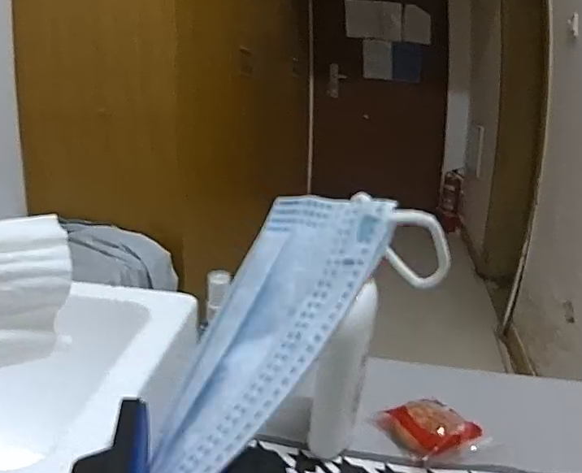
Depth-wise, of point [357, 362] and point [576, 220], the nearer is point [357, 362].
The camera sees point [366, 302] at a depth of 1.1 feet.
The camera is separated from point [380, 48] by 11.7 feet.
